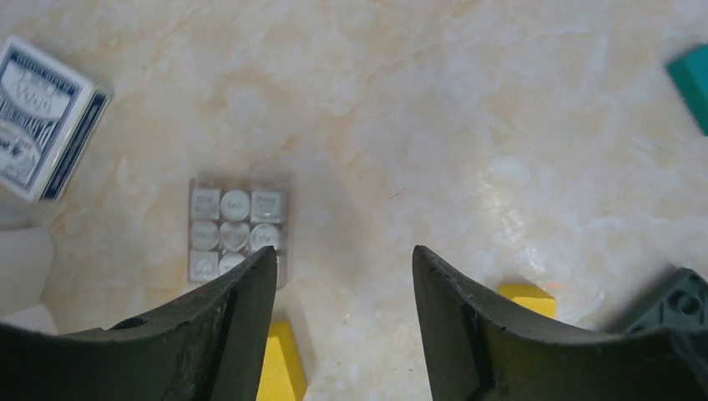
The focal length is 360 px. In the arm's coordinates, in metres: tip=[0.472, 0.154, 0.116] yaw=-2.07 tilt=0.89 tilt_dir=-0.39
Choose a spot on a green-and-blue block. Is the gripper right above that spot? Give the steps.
Green-and-blue block: pixel (686, 68)
Spot straight below the gripper: (364, 235)
Error right in the image ≈ 0.188 m
Error up in the image ≈ 0.099 m
Image right, in the arm's axes = (cos(yaw), sin(yaw)) = (cos(-2.07), sin(-2.07)) = (-0.479, -0.878)
Image up, in the arm's axes = (-sin(yaw), cos(yaw)) = (0.878, -0.479)
Move = error right × image right + error up × image up = 0.188 × (-0.479, -0.878) + 0.099 × (0.878, -0.479) = (-0.003, -0.212) m
Target = tip + move = (0.472, 0.154) + (-0.003, -0.212) = (0.469, -0.058) m
Length of the move = √((-0.003)² + (-0.212)²) = 0.212 m
Lined up (within 0.02 m)? 0.212 ≥ 0.02, so no
